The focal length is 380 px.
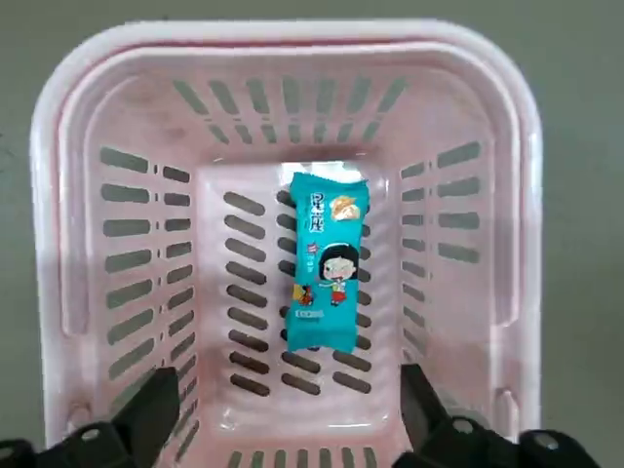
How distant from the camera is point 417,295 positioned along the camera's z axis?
25.4 cm

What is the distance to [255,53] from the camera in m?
0.14

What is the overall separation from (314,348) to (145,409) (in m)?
0.20

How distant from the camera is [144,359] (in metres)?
0.20

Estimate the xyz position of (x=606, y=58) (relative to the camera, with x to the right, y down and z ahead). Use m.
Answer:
(0.236, -0.142, 0.302)

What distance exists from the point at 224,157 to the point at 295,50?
157mm

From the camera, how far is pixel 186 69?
0.16 metres

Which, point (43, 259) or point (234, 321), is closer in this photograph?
point (43, 259)

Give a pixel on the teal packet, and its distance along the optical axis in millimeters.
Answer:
(326, 273), 264 millimeters

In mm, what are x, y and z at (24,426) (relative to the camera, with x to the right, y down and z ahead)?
(-229, 152, 299)

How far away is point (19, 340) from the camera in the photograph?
11.62 inches

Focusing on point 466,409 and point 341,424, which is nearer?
point 466,409

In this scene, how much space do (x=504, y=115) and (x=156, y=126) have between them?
6.65 inches

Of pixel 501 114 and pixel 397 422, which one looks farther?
pixel 397 422

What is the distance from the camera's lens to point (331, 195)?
0.869 feet

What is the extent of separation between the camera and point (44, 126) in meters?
0.14

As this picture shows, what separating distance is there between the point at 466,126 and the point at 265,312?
201 mm

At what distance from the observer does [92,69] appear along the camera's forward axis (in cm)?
14.3
